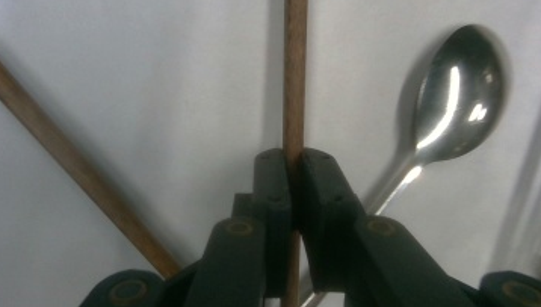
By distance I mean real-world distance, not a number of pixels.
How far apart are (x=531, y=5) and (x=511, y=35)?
12 mm

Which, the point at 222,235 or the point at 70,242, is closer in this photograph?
the point at 222,235

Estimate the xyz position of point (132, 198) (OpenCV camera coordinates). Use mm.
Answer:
(-47, 15, 109)

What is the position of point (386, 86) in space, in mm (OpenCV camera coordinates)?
(41, -24, 118)

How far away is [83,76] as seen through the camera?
9.9 centimetres

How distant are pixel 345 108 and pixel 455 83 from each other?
4.2 cm

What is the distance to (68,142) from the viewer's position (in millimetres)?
101

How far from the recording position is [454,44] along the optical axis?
0.388 ft

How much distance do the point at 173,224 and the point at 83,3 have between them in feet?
0.246

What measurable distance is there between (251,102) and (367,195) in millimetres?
56

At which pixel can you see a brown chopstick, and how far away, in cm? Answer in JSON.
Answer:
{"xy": [293, 62], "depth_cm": 10.9}

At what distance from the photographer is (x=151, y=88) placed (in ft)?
0.340

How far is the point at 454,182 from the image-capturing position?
0.130 meters

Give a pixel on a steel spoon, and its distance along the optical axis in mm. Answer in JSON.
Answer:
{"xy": [455, 100], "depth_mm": 122}

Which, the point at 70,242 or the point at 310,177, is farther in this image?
the point at 70,242

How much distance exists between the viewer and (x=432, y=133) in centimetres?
12.4

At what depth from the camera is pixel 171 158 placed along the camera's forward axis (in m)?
0.109

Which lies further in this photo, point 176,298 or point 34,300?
point 34,300

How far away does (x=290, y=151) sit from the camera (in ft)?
0.343
